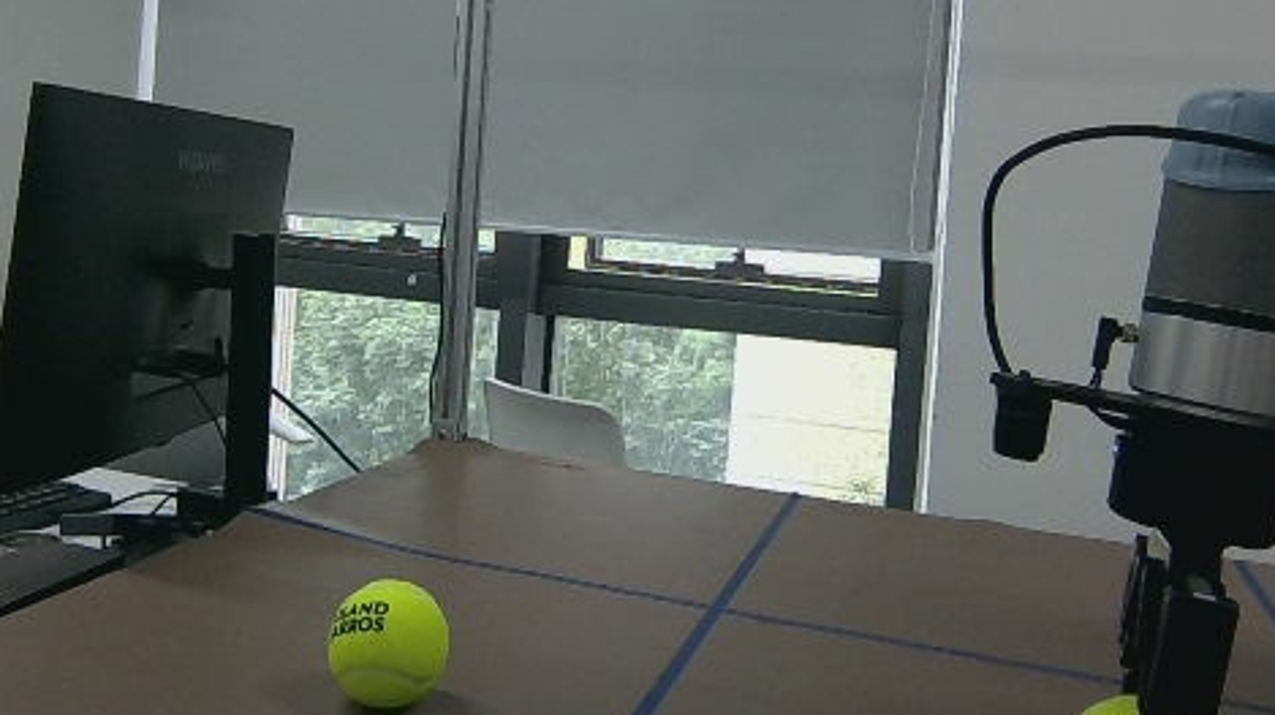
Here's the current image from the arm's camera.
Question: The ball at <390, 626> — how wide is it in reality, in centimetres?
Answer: ~6.4 centimetres.

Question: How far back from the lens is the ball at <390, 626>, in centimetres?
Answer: ~68.8 centimetres.

